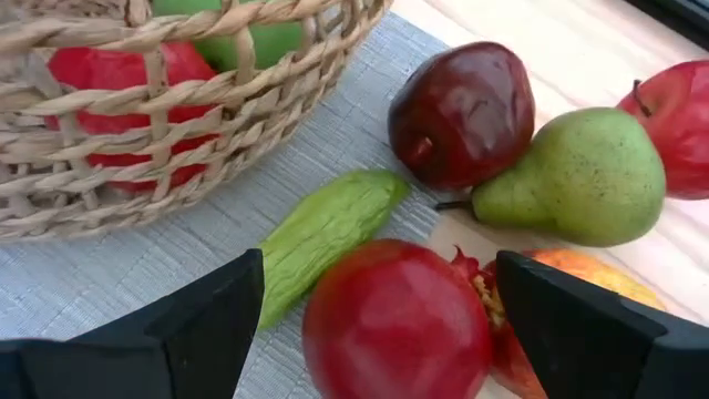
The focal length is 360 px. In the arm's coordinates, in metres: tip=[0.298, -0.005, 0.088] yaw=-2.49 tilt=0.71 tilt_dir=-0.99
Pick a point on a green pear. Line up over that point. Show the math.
Green pear: pixel (576, 178)
Going straight down, the gripper lands at: (372, 281)
Error right in the image ≈ 0.102 m
Error up in the image ≈ 0.051 m
Image right, in the arm's axes = (cos(yaw), sin(yaw)) = (cos(-2.49), sin(-2.49)) = (-0.795, -0.606)
Image up, in the arm's axes = (-sin(yaw), cos(yaw)) = (0.606, -0.795)
Move = error right × image right + error up × image up = 0.102 × (-0.795, -0.606) + 0.051 × (0.606, -0.795) = (-0.050, -0.102) m
Goal = tip + move = (0.298, -0.005) + (-0.050, -0.102) = (0.248, -0.107) m
Distance to move = √((-0.050)² + (-0.102)²) = 0.114 m
Lined up already (within 0.02 m)? 0.114 ≥ 0.02, so no
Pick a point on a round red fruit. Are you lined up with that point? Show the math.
Round red fruit: pixel (399, 326)
Going straight down, the gripper lands at: (372, 281)
Error right in the image ≈ 0.009 m
Error up in the image ≈ -0.018 m
Image right, in the arm's axes = (cos(yaw), sin(yaw)) = (cos(-2.49), sin(-2.49)) = (-0.795, -0.606)
Image up, in the arm's axes = (-sin(yaw), cos(yaw)) = (0.606, -0.795)
Move = error right × image right + error up × image up = 0.009 × (-0.795, -0.606) + (-0.018) × (0.606, -0.795) = (-0.018, 0.009) m
Goal = tip + move = (0.298, -0.005) + (-0.018, 0.009) = (0.280, 0.004) m
Distance to move = √((-0.018)² + 0.009²) = 0.02012 m
Lined up (within 0.02 m)? 0.02012 ≥ 0.02, so no
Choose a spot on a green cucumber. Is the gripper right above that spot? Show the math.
Green cucumber: pixel (322, 234)
Going straight down, the gripper lands at: (372, 281)
Error right in the image ≈ -0.021 m
Error up in the image ≈ 0.025 m
Image right, in the arm's axes = (cos(yaw), sin(yaw)) = (cos(-2.49), sin(-2.49)) = (-0.795, -0.606)
Image up, in the arm's axes = (-sin(yaw), cos(yaw)) = (0.606, -0.795)
Move = error right × image right + error up × image up = -0.021 × (-0.795, -0.606) + 0.025 × (0.606, -0.795) = (0.032, -0.007) m
Goal = tip + move = (0.298, -0.005) + (0.032, -0.007) = (0.330, -0.012) m
Distance to move = √(0.032² + (-0.007)²) = 0.033 m
Lined up (within 0.02 m)? 0.033 ≥ 0.02, so no
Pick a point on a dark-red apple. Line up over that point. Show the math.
Dark-red apple: pixel (464, 111)
Going straight down, the gripper lands at: (372, 281)
Error right in the image ≈ 0.047 m
Error up in the image ≈ 0.083 m
Image right, in the arm's axes = (cos(yaw), sin(yaw)) = (cos(-2.49), sin(-2.49)) = (-0.795, -0.606)
Image up, in the arm's axes = (-sin(yaw), cos(yaw)) = (0.606, -0.795)
Move = error right × image right + error up × image up = 0.047 × (-0.795, -0.606) + 0.083 × (0.606, -0.795) = (0.013, -0.094) m
Goal = tip + move = (0.298, -0.005) + (0.013, -0.094) = (0.311, -0.099) m
Distance to move = √(0.013² + (-0.094)²) = 0.095 m
Lined up already (within 0.02 m)? 0.095 ≥ 0.02, so no
